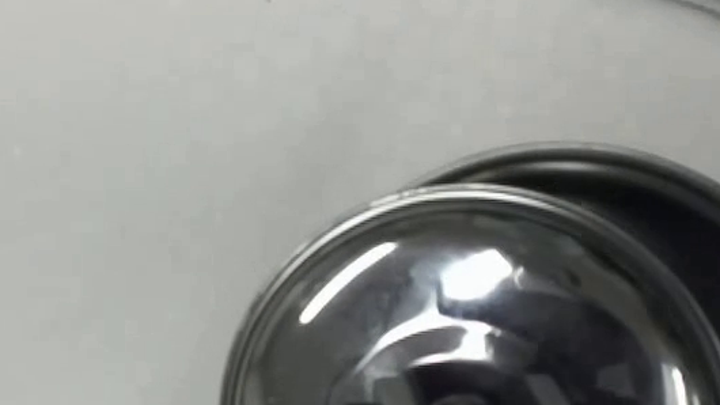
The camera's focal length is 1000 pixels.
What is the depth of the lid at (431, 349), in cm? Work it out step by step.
True span: about 8.7 cm
Edge pixels: (232, 352), (719, 346)
Span in pixels = sqrt((719 - 232)^2 + (352 - 346)^2) = 487 px
Depth = focal length * true span / span in pixels = 1000 * 8.7 / 487 = 17.9 cm
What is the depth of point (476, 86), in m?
0.22
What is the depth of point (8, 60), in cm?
26.0
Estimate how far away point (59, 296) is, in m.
0.26
